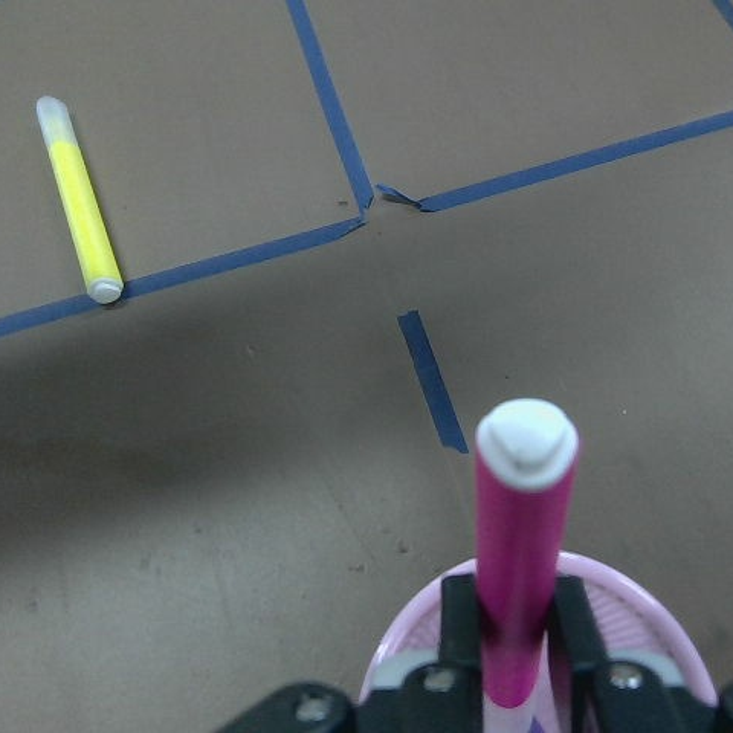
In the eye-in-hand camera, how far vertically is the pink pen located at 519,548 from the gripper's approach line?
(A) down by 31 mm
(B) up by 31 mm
(B) up by 31 mm
